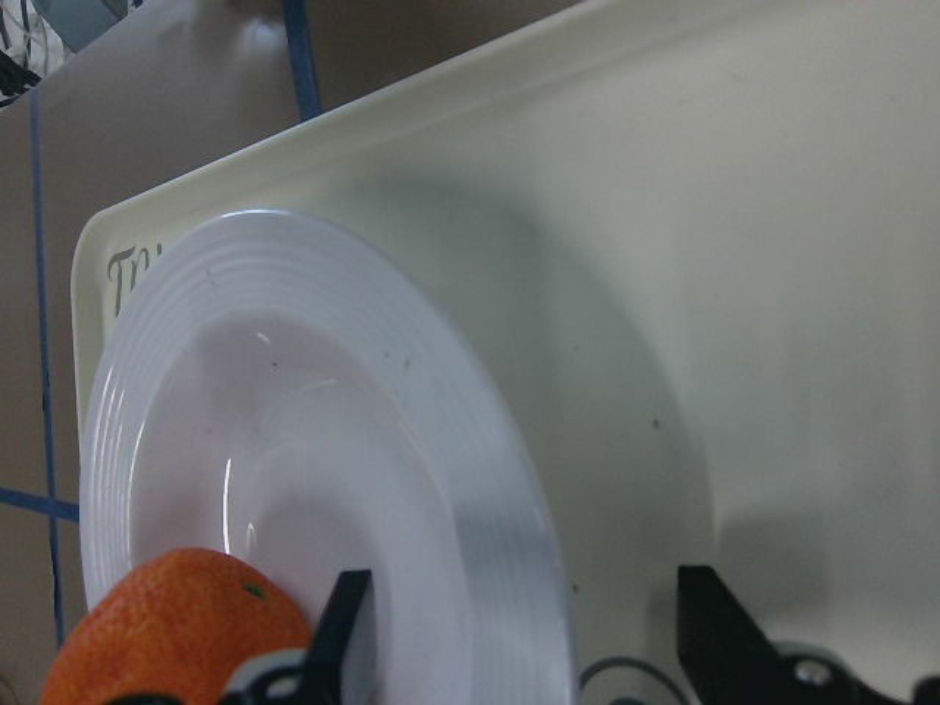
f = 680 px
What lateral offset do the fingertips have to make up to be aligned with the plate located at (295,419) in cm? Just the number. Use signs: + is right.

-7.2

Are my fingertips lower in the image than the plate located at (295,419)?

Yes.

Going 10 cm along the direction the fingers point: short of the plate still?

No.

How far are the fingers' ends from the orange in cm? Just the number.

9.7

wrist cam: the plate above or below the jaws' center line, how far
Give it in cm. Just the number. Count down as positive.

-3.0

